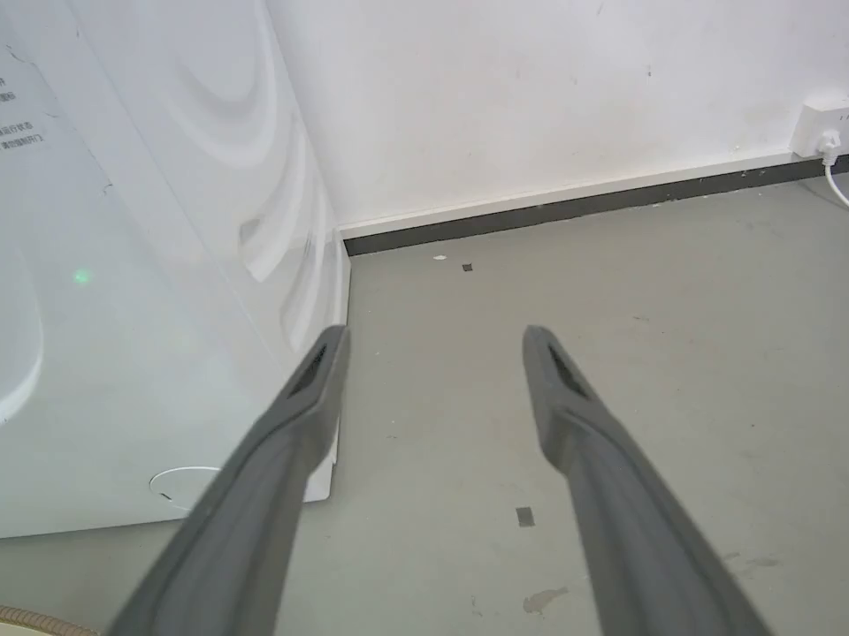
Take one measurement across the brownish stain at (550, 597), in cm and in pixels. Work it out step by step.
Real span ≈ 4.5 cm
Endpoints: (525, 610), (567, 589)
Span in pixels = sqrt((567 - 525)^2 + (610 - 589)^2) = 47 px
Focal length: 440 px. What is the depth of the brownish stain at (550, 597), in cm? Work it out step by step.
Distance from the camera = focal length * real span / span in pixels = 440 * 4.5 / 47 = 42.1 cm
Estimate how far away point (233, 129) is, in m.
0.393
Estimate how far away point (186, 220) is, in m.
0.289
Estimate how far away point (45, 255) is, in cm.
24.5
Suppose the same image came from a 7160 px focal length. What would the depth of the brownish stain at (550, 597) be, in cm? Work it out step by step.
Distance from the camera = focal length * real span / span in pixels = 7160 * 4.5 / 47 = 685.5 cm
